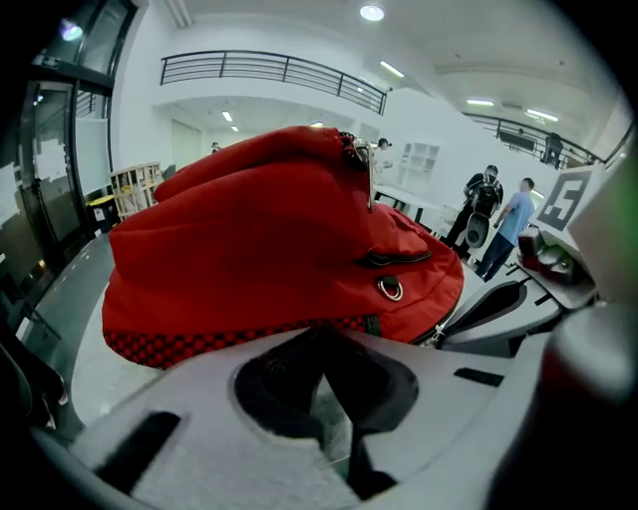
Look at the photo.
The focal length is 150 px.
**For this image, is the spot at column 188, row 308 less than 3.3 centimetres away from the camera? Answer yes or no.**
no

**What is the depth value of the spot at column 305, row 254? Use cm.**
7.8 centimetres, roughly.

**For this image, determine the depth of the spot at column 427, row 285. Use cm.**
It's 16.9 centimetres away.

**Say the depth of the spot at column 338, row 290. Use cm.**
9.6 centimetres from the camera.

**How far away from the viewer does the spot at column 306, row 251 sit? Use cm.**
7.7 centimetres from the camera.

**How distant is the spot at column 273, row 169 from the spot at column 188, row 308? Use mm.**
It comes to 73 millimetres.

